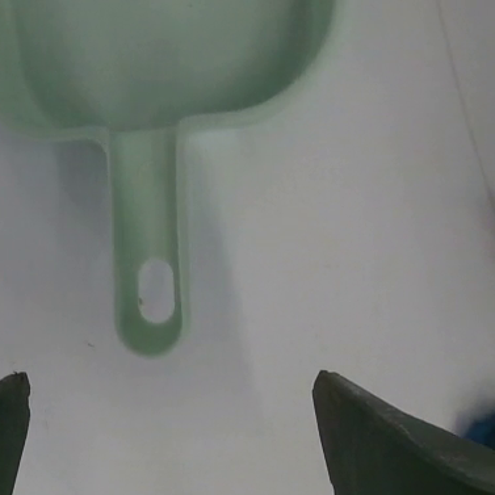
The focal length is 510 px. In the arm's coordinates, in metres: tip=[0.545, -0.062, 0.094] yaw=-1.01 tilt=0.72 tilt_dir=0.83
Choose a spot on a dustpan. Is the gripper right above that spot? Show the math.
Dustpan: at (126, 75)
Where the gripper would land: (210, 326)
Gap right in the image ≈ -0.033 m
Gap up in the image ≈ 0.101 m
Image right, in the arm's axes = (cos(yaw), sin(yaw)) = (cos(-1.01), sin(-1.01)) = (0.532, -0.847)
Image up, in the arm's axes = (-sin(yaw), cos(yaw)) = (0.847, 0.532)
Move = gap right × image right + gap up × image up = -0.033 × (0.532, -0.847) + 0.101 × (0.847, 0.532) = (0.068, 0.082) m
Goal = tip + move = (0.545, -0.062) + (0.068, 0.082) = (0.613, 0.020) m
Length of the move = √(0.068² + 0.082²) = 0.107 m
Lined up (within 0.02 m)? 0.107 ≥ 0.02, so no
